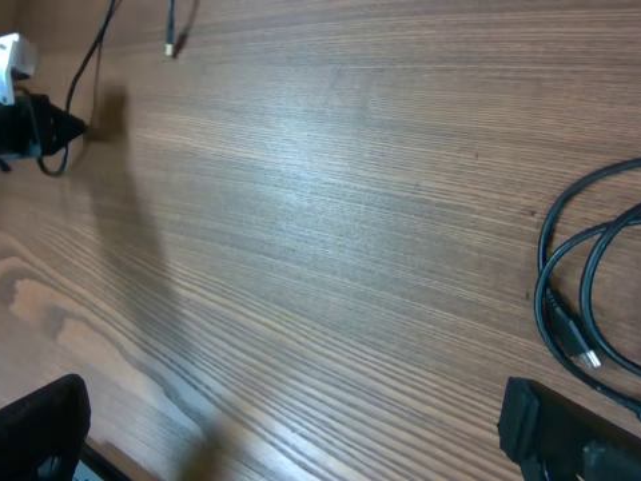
Between the point at x=363, y=136 and the point at x=31, y=124, the one more in the foreground is the point at x=363, y=136.
Between the point at x=622, y=437 and the point at x=250, y=233, the one more in the foreground is the point at x=622, y=437.
Between the point at x=127, y=333 and the point at x=423, y=209, the one more in the foreground is the point at x=423, y=209.
From the point at x=127, y=333 to the point at x=31, y=124 it is 24.5 centimeters.
